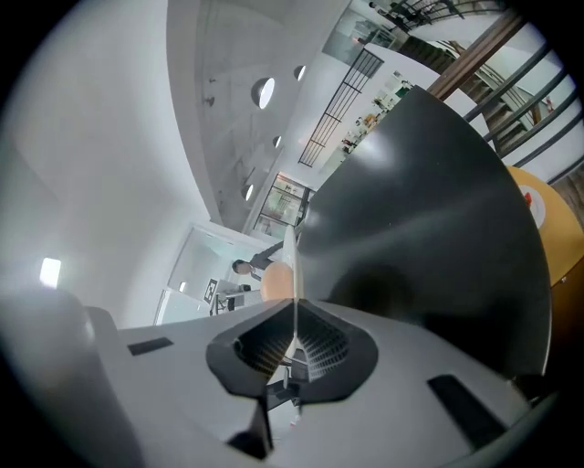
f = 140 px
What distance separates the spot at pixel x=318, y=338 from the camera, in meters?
0.08 metres.
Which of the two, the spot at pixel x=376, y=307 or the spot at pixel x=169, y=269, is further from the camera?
The more distant is the spot at pixel x=169, y=269.
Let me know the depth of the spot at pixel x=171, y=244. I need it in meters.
Its depth is about 1.48 metres.
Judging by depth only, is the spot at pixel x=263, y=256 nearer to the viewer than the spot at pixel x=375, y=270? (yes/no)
No.
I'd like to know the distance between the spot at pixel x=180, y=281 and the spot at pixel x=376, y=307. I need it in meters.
2.10 metres
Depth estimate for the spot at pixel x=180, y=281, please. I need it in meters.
Roughly 1.42 metres from the viewpoint.
